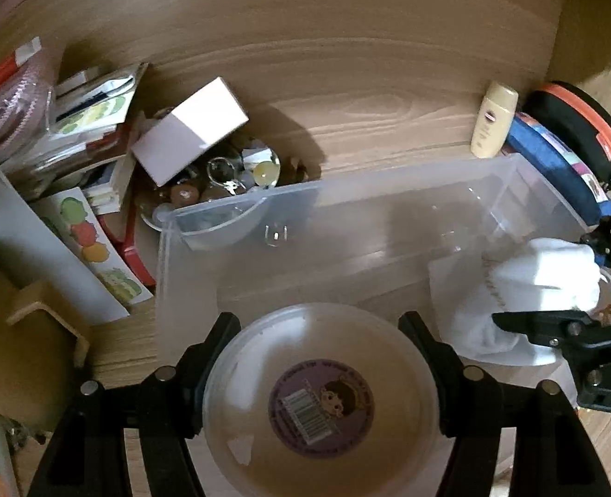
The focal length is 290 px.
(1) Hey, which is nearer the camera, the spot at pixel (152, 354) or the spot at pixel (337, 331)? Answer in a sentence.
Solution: I'd say the spot at pixel (337, 331).
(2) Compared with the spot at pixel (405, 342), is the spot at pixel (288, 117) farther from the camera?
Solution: Yes.
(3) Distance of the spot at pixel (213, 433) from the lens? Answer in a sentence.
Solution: I'd estimate 6.4 centimetres.
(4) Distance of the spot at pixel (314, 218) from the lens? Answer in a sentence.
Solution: The spot at pixel (314, 218) sits about 17.3 centimetres away.
